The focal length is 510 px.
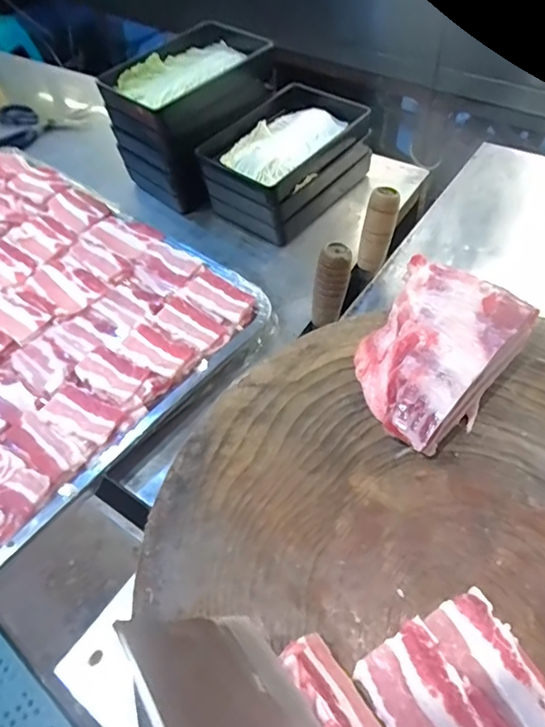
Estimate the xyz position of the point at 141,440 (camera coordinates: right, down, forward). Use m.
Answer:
(-0.119, 0.069, 0.461)

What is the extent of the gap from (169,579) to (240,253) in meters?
0.41

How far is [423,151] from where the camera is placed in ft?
4.22

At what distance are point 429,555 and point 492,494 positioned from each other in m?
0.06

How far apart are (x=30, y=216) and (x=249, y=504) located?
20.55 inches

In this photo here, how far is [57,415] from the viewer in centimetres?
47.1

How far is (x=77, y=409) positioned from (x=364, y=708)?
337 mm

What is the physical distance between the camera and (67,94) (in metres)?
2.21

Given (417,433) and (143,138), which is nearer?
(417,433)

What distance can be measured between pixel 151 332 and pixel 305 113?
35.5cm

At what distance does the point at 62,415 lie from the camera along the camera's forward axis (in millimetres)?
470

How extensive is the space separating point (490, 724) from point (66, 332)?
0.48 m

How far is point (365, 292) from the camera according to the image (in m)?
0.58

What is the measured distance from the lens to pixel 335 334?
413 mm

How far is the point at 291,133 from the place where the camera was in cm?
62.8

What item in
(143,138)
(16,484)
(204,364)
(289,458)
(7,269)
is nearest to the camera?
(289,458)

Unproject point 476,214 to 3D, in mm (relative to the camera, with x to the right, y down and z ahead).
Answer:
(262, -192, 655)

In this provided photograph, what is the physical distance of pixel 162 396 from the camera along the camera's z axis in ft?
1.57

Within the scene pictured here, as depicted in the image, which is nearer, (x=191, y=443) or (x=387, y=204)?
(x=191, y=443)

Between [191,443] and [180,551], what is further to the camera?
[191,443]

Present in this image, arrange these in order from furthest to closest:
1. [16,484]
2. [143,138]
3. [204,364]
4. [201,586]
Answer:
[143,138] > [204,364] > [16,484] > [201,586]

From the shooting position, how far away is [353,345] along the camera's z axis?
402 mm

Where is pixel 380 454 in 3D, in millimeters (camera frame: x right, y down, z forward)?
(74, 62, 350)
